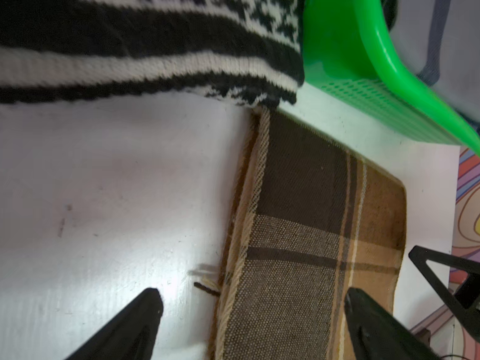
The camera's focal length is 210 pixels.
How far does the arm still need to advance before the fingertips are even with the black-and-white houndstooth scarf at pixel (37,51)? 2.4 cm
Compute the displacement from the fingertips to the basket at pixel (355,67) in the end-effector frame. right: 7.8 cm, up: 9.0 cm, forward: 11.3 cm
I'm the arm. In my wrist camera, how far is the black-and-white houndstooth scarf at pixel (37,51) above or below where I'm pointing? up: 9.4 cm
The black-and-white houndstooth scarf at pixel (37,51) sideways from the fingers: how far? left: 7.7 cm
